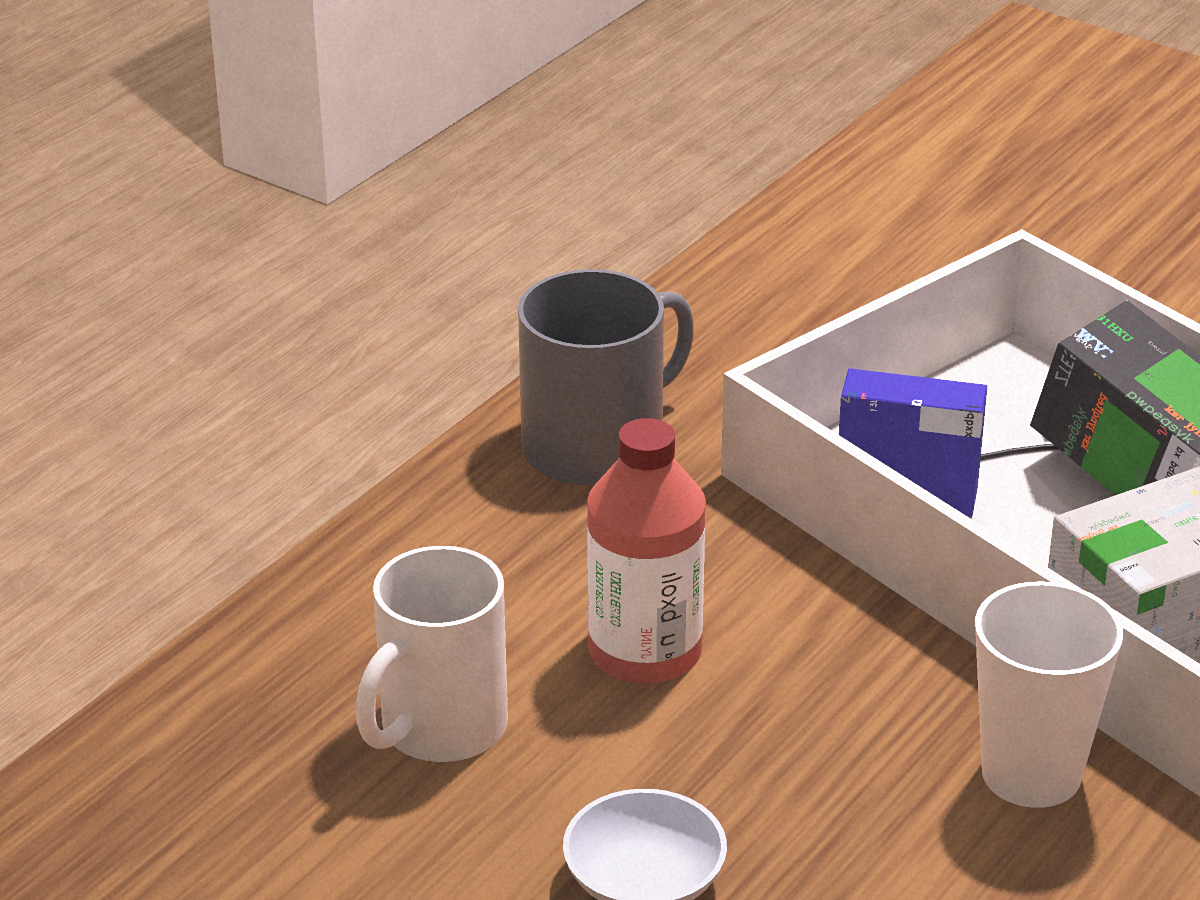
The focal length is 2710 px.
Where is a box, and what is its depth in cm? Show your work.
Pixel: (919, 429)
Opposite edges: (839, 434), (980, 451)
Size in the image = sqrt((980 - 839)^2 + (451 - 434)^2) = 142 px
Physical size: about 8.3 cm
Distance = focal length * physical size / size in the image = 2710 * 8.3 / 142 = 158.4 cm
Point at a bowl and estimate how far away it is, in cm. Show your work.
Pixel: (644, 846)
Opposite edges: (563, 844), (726, 844)
Size in the image = 726 - 563 = 163 px
Physical size: about 8.3 cm
Distance = focal length * physical size / size in the image = 2710 * 8.3 / 163 = 138.0 cm
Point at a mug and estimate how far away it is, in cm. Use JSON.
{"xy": [592, 379], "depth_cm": 161.6}
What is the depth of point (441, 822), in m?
1.42
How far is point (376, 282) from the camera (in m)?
3.16
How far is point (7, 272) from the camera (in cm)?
318.0
